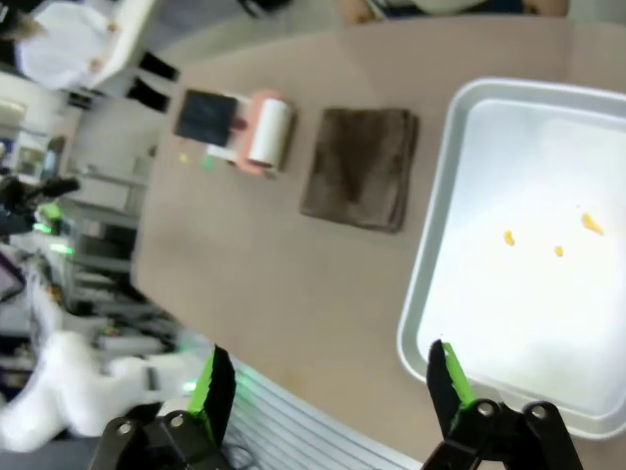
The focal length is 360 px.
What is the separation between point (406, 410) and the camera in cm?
40.8

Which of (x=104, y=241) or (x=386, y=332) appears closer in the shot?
(x=386, y=332)

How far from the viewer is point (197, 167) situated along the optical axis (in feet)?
2.46

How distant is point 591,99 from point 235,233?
1.904 feet

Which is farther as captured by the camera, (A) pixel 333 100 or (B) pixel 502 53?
(A) pixel 333 100

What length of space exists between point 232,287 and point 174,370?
0.32 metres

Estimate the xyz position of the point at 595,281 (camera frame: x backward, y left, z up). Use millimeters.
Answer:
(-297, -292, -46)

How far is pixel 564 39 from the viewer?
33.5cm

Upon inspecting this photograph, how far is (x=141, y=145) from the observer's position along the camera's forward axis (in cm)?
304.4

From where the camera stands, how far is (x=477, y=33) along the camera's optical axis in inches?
16.18

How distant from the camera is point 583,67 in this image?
32.0 centimetres

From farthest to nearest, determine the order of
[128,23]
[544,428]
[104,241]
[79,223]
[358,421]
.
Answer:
[104,241], [79,223], [128,23], [358,421], [544,428]

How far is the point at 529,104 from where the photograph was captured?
0.36m

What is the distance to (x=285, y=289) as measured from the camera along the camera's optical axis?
55.5cm

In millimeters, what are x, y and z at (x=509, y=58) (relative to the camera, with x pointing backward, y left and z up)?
(-382, -249, 226)

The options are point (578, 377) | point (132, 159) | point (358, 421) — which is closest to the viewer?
point (578, 377)

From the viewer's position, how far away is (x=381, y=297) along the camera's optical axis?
0.46m

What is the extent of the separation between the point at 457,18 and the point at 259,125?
343 mm

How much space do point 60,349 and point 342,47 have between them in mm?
792

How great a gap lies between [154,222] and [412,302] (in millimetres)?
677

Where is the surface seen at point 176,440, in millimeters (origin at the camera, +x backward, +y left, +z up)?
(-84, 37, -56)

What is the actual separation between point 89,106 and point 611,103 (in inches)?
238.49
